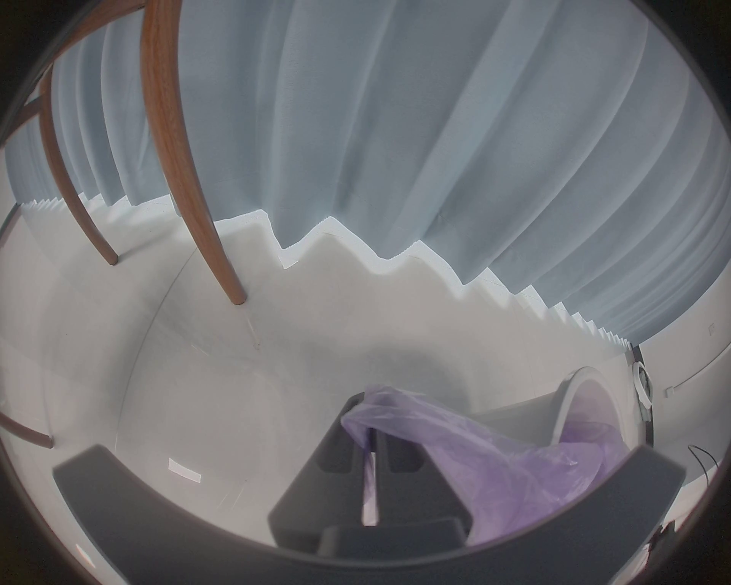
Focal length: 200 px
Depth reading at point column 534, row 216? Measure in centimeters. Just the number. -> 25.2
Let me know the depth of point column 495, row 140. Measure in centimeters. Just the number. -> 22.9
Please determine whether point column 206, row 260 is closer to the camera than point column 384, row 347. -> Yes.
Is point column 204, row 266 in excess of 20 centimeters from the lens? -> Yes.
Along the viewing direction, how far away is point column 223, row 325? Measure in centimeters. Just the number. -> 26.3
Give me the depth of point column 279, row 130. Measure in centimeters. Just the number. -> 16.8
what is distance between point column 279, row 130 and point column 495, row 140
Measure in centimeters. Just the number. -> 31.3
